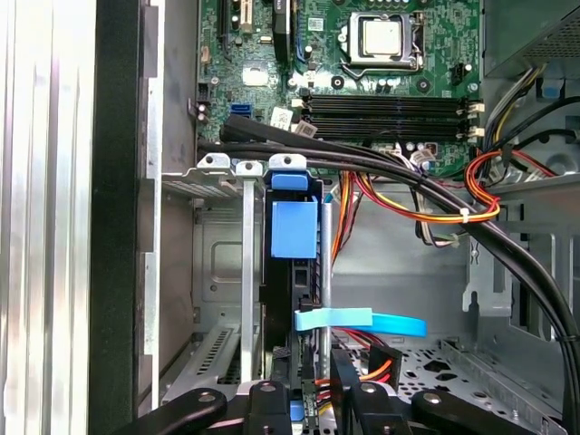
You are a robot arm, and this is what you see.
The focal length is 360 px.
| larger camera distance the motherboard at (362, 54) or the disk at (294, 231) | the motherboard |
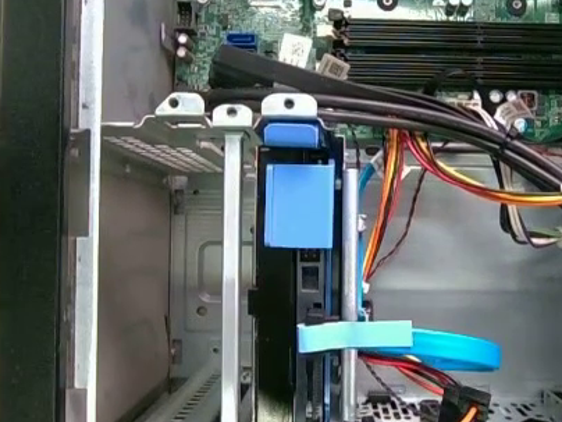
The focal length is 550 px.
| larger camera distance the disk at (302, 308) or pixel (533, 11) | pixel (533, 11) |
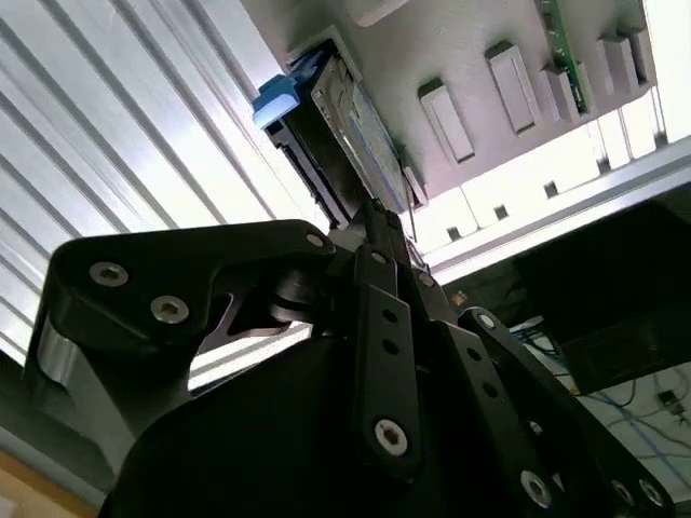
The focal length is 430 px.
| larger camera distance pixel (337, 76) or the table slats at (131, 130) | the table slats at (131, 130) |
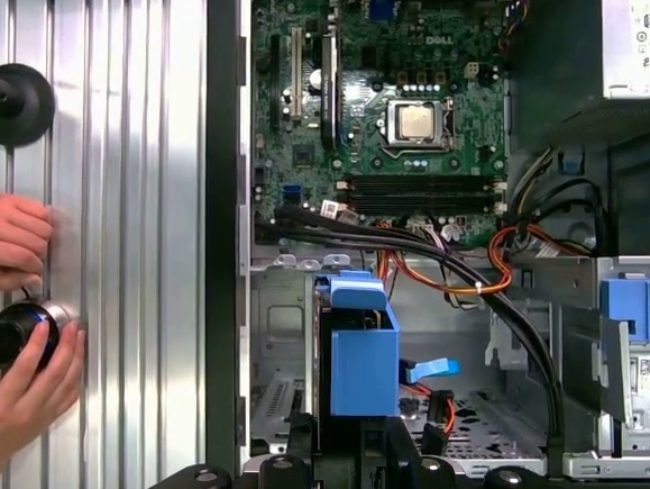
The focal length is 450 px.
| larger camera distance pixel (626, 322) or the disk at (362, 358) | pixel (626, 322) |
